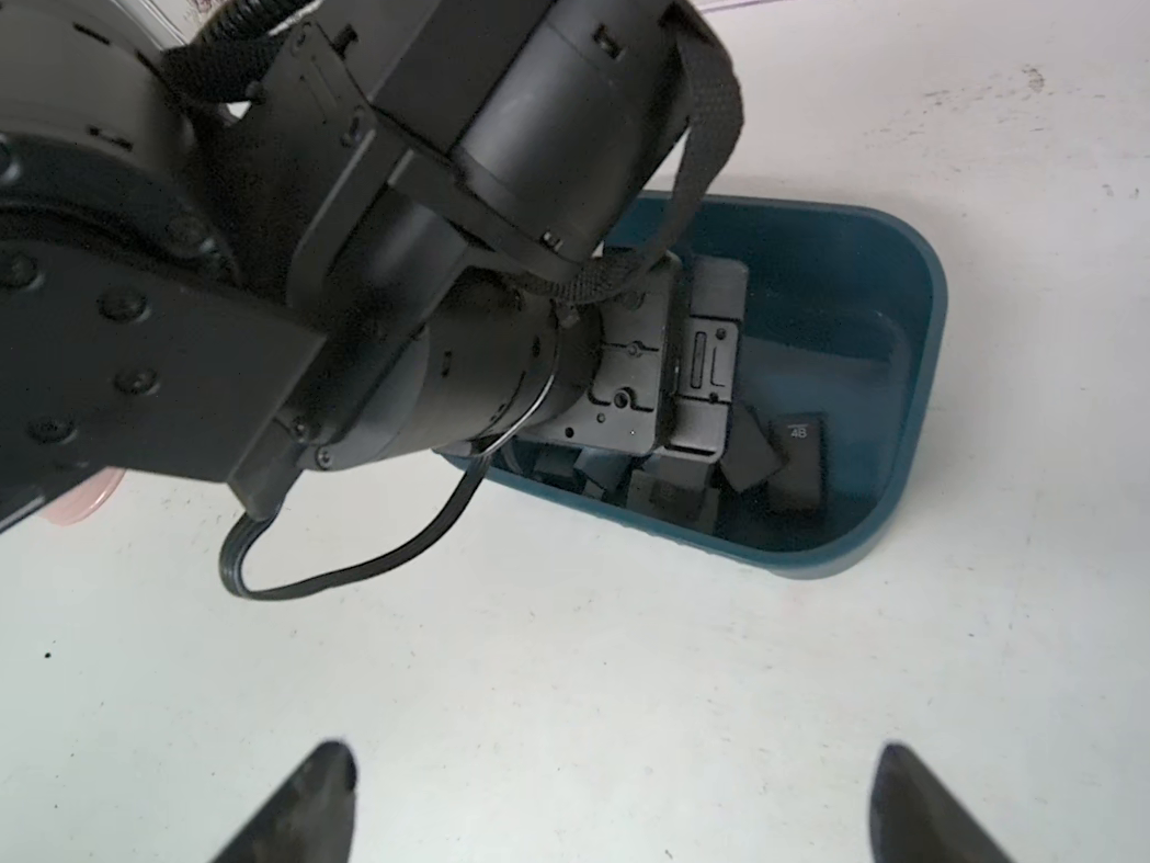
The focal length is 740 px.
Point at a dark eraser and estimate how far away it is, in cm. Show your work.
Position in the image: (798, 431)
Endpoints: (793, 513), (795, 416)
Span in pixels = sqrt((795 - 793)^2 + (513 - 416)^2) = 97 px
True span ≈ 4.5 cm
Distance = focal length * true span / span in pixels = 740 * 4.5 / 97 = 34.3 cm
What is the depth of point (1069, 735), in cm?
28.2
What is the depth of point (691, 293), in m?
0.276
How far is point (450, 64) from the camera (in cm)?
14.1
